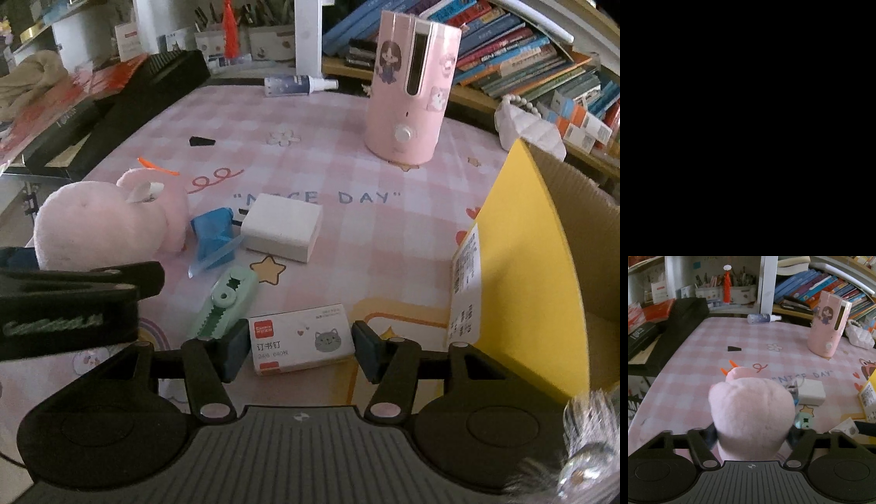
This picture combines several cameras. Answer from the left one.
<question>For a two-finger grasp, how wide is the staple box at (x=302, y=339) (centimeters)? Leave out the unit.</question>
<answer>2.8</answer>
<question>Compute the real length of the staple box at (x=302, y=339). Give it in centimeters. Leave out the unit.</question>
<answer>4.7</answer>
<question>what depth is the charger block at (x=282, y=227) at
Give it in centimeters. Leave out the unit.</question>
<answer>20.1</answer>
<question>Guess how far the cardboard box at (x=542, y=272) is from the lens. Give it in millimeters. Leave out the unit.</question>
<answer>81</answer>
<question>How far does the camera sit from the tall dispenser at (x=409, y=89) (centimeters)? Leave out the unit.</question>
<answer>22.2</answer>
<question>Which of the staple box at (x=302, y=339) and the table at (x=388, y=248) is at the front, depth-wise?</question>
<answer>staple box</answer>
